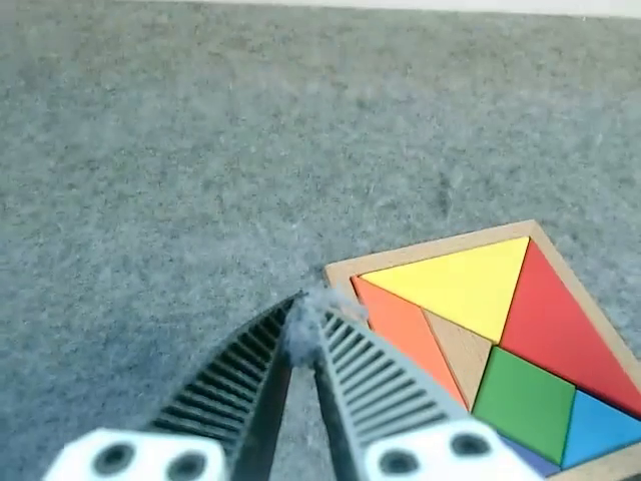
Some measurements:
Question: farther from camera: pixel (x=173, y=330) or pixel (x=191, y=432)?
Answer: pixel (x=173, y=330)

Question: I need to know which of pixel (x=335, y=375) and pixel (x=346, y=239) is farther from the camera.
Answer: pixel (x=346, y=239)

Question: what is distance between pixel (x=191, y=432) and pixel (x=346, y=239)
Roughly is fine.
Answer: about 17 centimeters

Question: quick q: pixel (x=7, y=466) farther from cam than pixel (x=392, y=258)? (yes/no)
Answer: no

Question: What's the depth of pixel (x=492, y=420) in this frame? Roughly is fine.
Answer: about 18 centimeters

